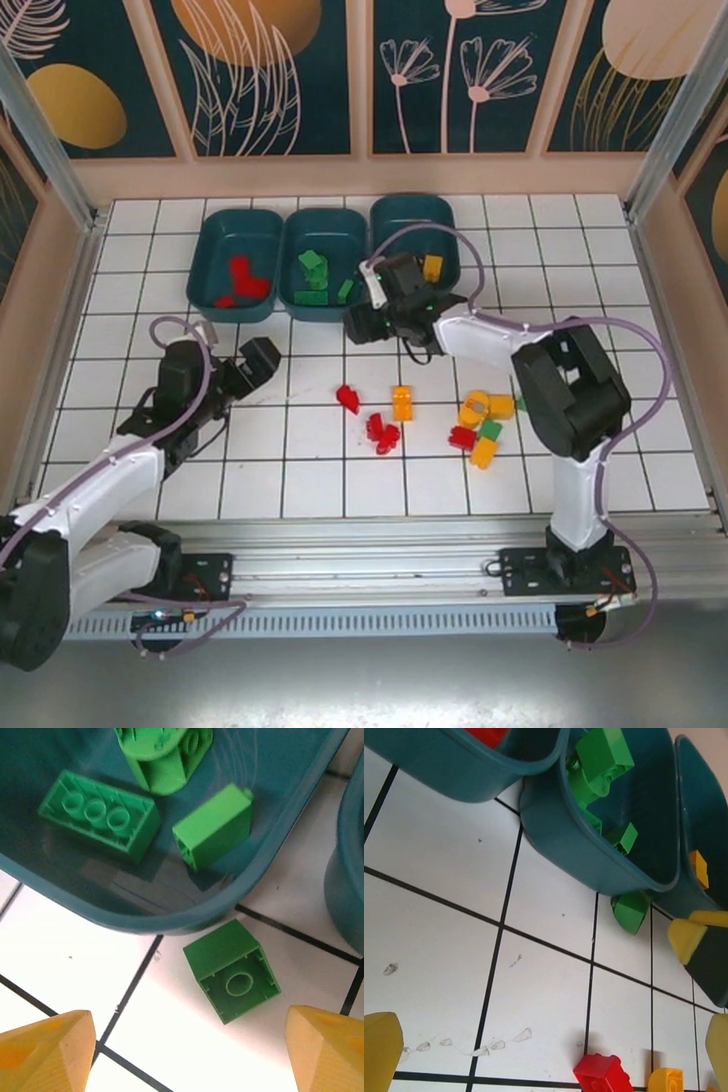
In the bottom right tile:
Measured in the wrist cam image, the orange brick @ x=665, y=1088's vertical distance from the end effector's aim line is 19.0 centimeters down.
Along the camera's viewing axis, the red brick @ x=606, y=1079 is 21.7 centimeters out.
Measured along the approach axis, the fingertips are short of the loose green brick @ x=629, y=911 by 21.0 centimeters.
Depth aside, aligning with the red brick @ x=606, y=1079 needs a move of 3.8 centimeters right and 12.7 centimeters down.
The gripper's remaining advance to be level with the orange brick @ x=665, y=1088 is 11.1 centimeters.
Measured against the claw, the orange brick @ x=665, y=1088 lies right.
